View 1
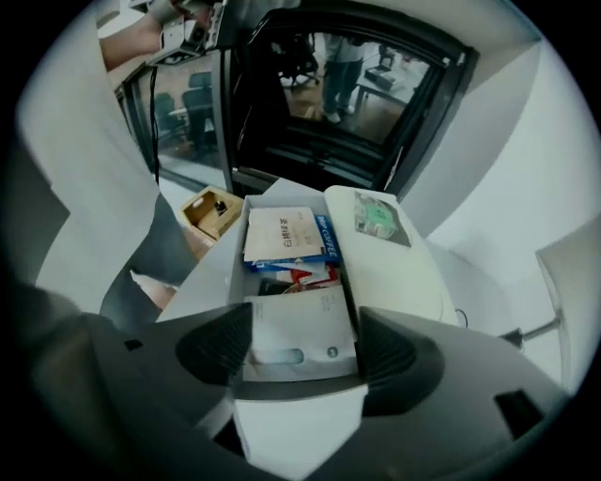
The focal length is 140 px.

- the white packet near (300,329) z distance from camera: 0.134 m
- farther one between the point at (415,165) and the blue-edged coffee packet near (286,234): the point at (415,165)
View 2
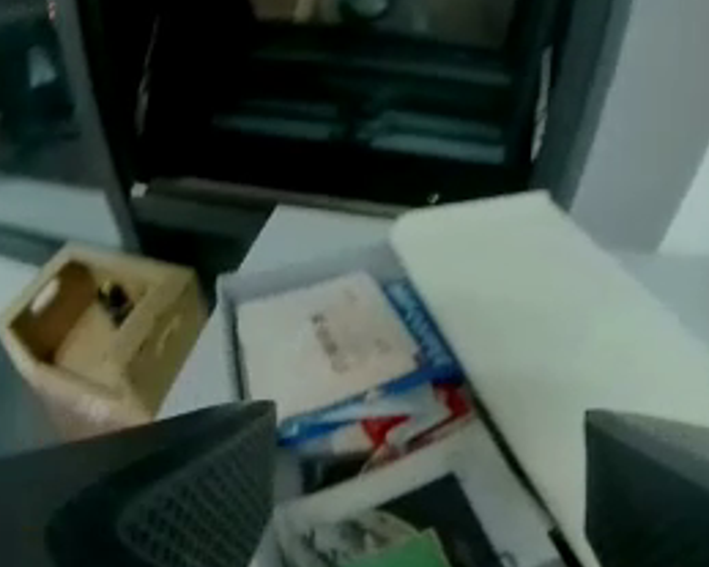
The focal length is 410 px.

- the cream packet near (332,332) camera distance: 0.248 m
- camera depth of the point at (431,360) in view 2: 0.242 m
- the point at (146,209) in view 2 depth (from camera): 0.903 m
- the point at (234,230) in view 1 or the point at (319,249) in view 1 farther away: the point at (234,230) in view 1
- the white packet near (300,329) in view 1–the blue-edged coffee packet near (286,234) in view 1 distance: 0.112 m
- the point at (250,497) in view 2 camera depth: 0.089 m
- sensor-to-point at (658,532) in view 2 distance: 0.057 m
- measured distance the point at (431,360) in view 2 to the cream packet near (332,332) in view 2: 0.060 m
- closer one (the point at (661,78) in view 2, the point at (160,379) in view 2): the point at (661,78) in view 2
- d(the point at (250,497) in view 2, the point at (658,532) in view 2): 0.081 m
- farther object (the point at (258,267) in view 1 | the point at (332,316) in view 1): the point at (258,267) in view 1
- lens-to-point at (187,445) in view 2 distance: 0.073 m
